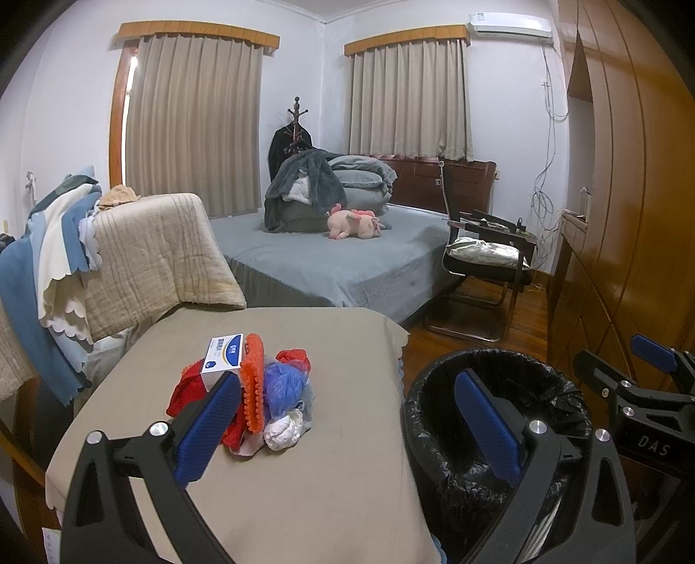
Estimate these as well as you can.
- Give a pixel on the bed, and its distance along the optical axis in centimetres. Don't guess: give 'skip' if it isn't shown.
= (339, 256), 112.3 centimetres
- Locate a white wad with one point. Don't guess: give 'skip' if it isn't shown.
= (282, 432)
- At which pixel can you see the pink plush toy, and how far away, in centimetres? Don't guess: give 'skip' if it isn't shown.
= (354, 224), 141.3 centimetres
